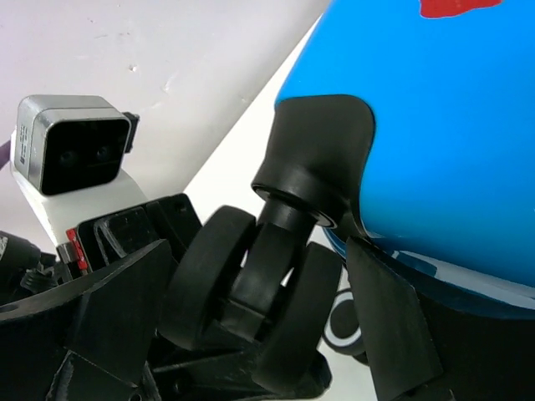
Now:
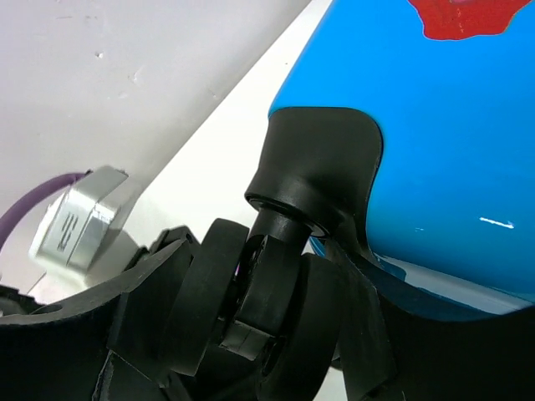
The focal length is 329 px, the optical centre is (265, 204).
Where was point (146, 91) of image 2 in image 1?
[177, 99]
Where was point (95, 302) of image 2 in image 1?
on the gripper
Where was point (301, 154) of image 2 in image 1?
[302, 141]
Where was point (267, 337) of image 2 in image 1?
[261, 319]
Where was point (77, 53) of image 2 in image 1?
[113, 69]
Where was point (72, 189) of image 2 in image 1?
moved
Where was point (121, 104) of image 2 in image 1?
[155, 114]
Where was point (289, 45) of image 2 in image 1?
hidden
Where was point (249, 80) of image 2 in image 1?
[276, 82]
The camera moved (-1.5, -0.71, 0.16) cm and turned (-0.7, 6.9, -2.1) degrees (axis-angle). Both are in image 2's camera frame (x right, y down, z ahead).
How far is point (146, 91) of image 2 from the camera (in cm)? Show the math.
Match in image 1: (177, 99)
Lens distortion: small
Corrected for the turn = (177, 99) rotated by (0.7, -6.9, 2.1) degrees = (137, 86)
Shift in x = 137 − 146 = -9 px, too small to triangulate
Depth ≈ 57.1 cm
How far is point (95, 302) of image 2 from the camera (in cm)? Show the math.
Match in image 1: it moves with the camera, so can't triangulate
Depth ≈ 7.7 cm
